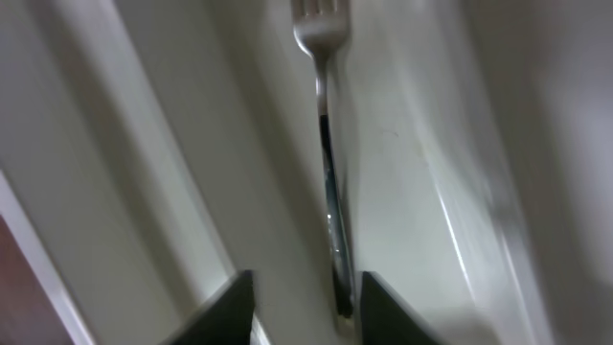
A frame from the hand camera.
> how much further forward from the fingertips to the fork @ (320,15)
It's 3.3 inches.
